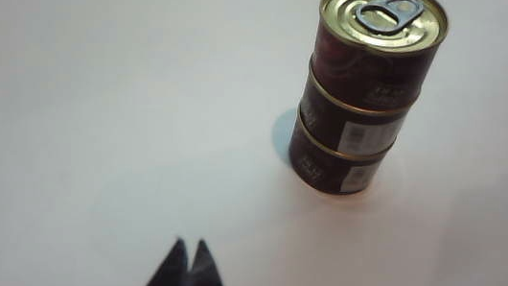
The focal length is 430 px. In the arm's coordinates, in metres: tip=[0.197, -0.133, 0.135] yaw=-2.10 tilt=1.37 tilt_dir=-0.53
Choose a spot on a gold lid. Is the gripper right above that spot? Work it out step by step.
Gold lid: pixel (389, 16)
Where the gripper would land: below the image
Error right in the image: about 0.076 m
Error up in the image: about 0.117 m
Image right, in the arm's axes = (cos(yaw), sin(yaw)) = (cos(-2.10), sin(-2.10)) = (-0.505, -0.863)
Image up, in the arm's axes = (-sin(yaw), cos(yaw)) = (0.863, -0.505)
Move = error right * image right + error up * image up = 0.076 * (-0.505, -0.863) + 0.117 * (0.863, -0.505) = (0.063, -0.125) m
Target = tip + move = (0.197, -0.133) + (0.063, -0.125) = (0.260, -0.258) m
Distance to move = sqrt(0.063^2 + (-0.125)^2) = 0.140 m
Lined up (within 0.02 m)? 0.140 >= 0.02, so no
